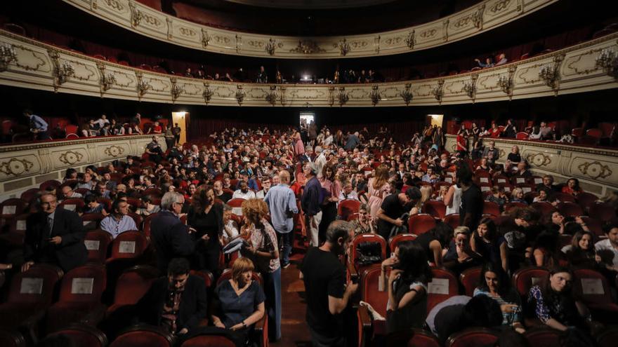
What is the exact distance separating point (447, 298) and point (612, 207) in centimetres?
424

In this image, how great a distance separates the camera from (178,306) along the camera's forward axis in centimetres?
244

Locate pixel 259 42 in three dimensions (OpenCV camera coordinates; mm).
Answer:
(-2615, -6936, 15680)

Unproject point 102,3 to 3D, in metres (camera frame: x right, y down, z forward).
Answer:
(-6.65, -5.51, 9.58)

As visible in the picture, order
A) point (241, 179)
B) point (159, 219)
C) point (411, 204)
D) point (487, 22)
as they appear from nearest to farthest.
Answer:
1. point (159, 219)
2. point (411, 204)
3. point (241, 179)
4. point (487, 22)

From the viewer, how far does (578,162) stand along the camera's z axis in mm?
6895

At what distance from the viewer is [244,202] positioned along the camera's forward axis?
9.49ft

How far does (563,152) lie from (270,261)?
322 inches

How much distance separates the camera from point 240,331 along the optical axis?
2.34m

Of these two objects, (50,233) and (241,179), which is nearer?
(50,233)

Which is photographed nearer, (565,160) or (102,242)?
(102,242)

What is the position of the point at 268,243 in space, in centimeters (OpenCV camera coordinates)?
(-39, 68, 286)

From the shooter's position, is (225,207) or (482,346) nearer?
(482,346)

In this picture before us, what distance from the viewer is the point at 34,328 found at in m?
2.45

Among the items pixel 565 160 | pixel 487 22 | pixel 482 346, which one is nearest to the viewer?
pixel 482 346

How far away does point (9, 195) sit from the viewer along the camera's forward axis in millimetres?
6066

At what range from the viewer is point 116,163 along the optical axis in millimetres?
9484

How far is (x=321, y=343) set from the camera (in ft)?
6.65

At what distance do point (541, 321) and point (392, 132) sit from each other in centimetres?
1550

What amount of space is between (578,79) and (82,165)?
13.3 metres

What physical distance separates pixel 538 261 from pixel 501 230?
661 mm

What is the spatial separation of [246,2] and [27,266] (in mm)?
15702

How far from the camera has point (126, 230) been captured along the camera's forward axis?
4094mm
